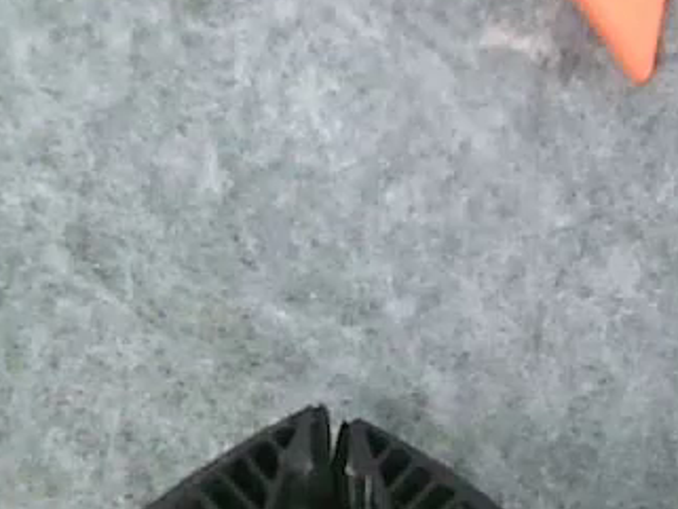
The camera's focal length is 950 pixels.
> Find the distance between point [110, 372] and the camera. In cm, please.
16.1
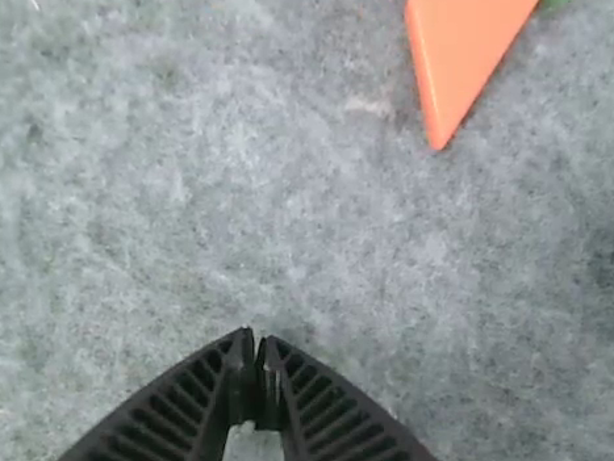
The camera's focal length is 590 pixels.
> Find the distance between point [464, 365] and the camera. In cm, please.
16.1
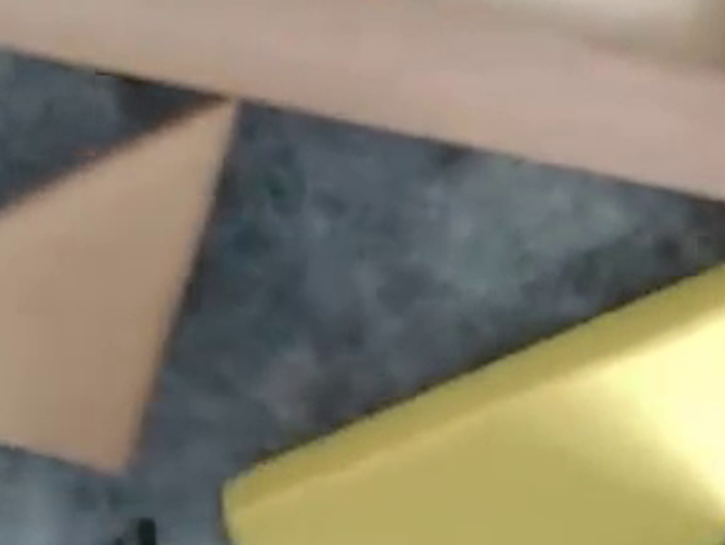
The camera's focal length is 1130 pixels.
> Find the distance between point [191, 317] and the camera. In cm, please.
11.4
